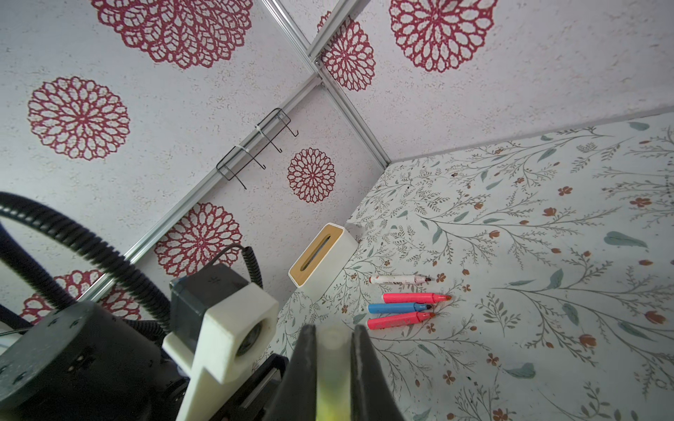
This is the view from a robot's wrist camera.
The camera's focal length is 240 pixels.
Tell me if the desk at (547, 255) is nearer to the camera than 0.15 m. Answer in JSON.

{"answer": false}

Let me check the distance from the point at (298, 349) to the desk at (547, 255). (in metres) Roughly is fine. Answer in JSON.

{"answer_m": 0.36}

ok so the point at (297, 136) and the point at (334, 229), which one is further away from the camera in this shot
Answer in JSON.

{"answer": "point at (297, 136)"}

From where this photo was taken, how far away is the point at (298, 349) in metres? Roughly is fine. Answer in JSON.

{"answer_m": 0.08}

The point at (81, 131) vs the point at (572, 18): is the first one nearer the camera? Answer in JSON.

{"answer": false}

